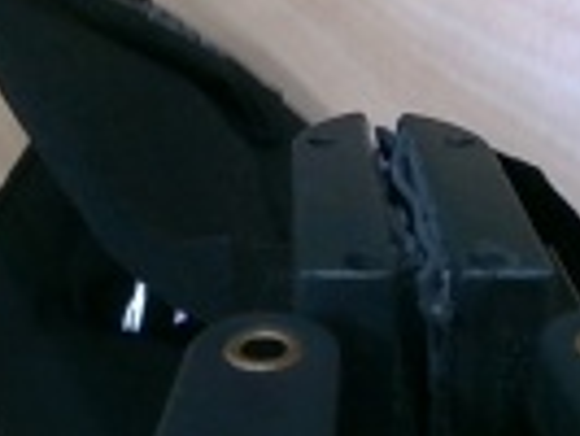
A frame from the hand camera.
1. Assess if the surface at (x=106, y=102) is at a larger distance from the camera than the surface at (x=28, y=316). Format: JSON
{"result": false}
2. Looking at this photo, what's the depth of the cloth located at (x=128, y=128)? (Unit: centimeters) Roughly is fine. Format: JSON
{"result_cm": 18}
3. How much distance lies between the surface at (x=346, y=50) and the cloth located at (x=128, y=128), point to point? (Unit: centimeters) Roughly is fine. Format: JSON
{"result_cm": 9}
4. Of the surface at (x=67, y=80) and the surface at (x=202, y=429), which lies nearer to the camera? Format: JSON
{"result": "surface at (x=202, y=429)"}
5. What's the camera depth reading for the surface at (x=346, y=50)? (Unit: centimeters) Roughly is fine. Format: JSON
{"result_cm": 25}
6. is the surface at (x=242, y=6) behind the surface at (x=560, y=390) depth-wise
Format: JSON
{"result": true}
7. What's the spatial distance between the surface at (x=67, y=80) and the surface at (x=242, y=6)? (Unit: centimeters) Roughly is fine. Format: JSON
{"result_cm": 10}
